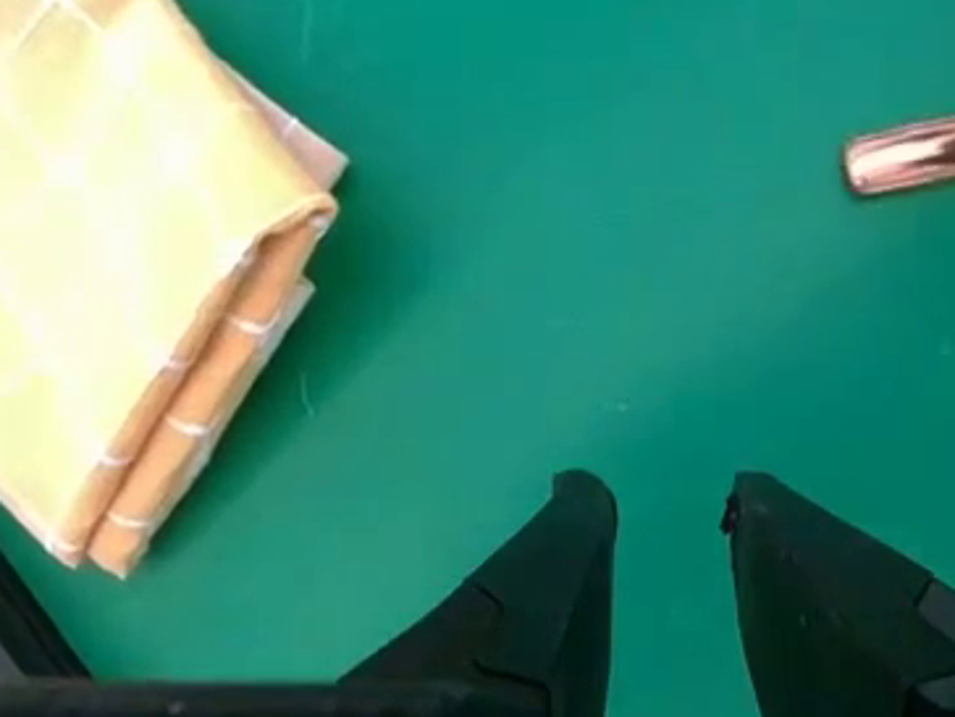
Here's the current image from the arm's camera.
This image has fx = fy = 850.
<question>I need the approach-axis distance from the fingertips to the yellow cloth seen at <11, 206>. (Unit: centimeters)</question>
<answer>11.6cm</answer>
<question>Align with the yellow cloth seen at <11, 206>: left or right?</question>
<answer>left</answer>
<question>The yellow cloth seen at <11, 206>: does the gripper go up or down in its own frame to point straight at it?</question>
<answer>up</answer>
